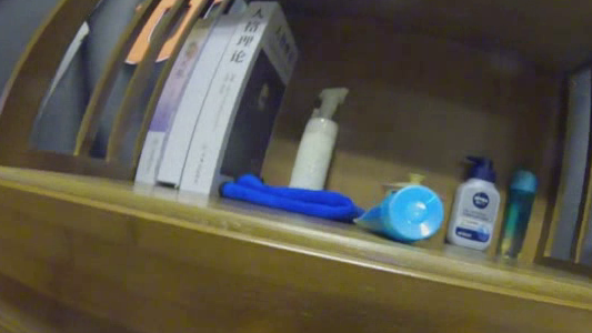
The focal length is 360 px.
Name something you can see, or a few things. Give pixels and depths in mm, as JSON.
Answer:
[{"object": "tabletop", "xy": [91, 194], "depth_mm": 162}]

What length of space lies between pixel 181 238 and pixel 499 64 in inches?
21.88

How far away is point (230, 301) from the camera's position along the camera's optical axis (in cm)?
13.3

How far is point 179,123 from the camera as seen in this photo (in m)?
0.38

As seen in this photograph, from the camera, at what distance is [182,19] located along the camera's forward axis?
1.313ft

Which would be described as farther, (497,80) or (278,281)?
(497,80)

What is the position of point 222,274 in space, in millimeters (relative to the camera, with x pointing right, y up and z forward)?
(-31, -48, 135)

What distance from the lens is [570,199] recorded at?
1.262 ft

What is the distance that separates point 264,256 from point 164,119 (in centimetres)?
30.4

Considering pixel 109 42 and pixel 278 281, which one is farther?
pixel 109 42

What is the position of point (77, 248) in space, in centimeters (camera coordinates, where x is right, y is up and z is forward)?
(-11.2, -3.6, 15.0)

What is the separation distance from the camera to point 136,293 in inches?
5.54

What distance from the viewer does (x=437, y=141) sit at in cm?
48.3

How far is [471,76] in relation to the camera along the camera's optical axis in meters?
0.50

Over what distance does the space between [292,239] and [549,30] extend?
50.1 centimetres

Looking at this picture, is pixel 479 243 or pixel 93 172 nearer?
pixel 93 172

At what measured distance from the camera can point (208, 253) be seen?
5.41 inches

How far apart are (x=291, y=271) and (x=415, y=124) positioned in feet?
1.37
